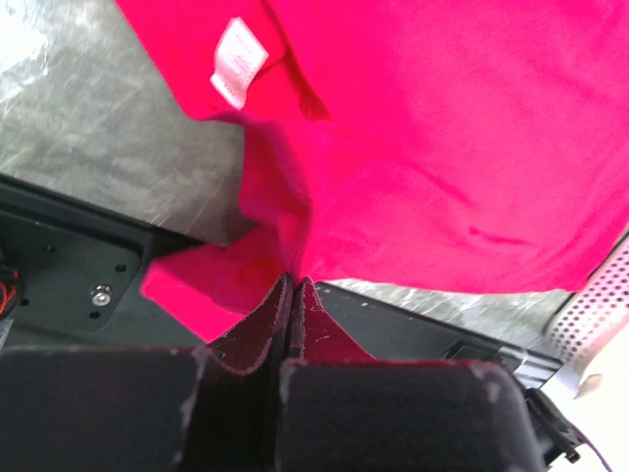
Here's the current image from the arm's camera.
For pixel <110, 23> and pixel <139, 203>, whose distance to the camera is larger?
pixel <139, 203>
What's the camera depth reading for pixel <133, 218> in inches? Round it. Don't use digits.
nine inches
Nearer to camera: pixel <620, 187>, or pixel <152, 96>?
pixel <152, 96>
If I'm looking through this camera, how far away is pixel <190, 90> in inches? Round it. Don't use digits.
eight inches
